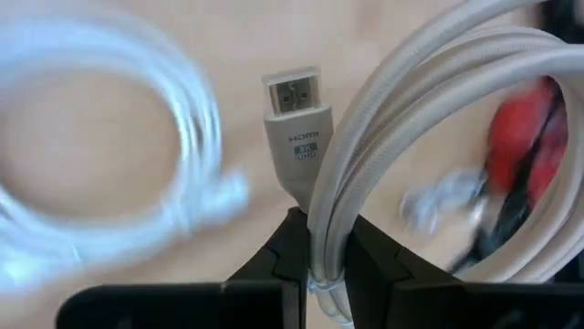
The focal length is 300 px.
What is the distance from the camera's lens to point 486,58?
7.8 cm

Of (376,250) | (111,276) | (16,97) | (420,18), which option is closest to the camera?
(376,250)

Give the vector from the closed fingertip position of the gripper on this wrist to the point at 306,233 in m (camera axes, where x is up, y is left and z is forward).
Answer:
(0.000, 0.007, -0.025)

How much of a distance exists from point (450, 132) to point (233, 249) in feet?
0.857

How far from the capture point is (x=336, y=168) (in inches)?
3.17

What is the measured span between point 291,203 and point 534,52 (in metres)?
0.190

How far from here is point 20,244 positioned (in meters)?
0.162

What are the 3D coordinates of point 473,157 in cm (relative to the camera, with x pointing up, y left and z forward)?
(1.2, -21.1, 34.7)

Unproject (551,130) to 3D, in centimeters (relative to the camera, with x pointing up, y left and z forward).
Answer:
(4.5, -30.6, 34.8)

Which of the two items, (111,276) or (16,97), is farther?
(111,276)

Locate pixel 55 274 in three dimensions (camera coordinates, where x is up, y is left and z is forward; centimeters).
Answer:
(-6.4, 14.4, 17.7)

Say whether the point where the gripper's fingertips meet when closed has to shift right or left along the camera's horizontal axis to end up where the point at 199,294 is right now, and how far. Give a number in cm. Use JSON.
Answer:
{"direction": "left", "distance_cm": 2.2}

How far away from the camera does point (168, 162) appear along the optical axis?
0.656 ft

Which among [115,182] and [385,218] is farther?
[385,218]

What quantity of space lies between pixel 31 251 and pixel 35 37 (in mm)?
117

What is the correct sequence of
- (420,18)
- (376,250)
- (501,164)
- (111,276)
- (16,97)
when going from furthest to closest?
(501,164)
(420,18)
(111,276)
(16,97)
(376,250)

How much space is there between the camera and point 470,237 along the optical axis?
0.358 m

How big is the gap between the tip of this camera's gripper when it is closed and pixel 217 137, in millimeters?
128

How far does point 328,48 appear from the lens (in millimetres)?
249

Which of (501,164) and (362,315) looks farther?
(501,164)

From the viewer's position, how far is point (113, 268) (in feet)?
0.625

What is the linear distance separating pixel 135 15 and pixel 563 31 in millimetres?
504

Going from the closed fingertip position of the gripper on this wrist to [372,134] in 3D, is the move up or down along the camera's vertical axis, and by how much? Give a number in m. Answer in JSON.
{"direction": "up", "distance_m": 0.028}

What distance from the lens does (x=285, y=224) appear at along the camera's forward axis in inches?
3.58

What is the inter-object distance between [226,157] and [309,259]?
5.77 inches

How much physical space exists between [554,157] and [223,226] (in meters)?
0.400

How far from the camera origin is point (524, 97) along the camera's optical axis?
35.5cm
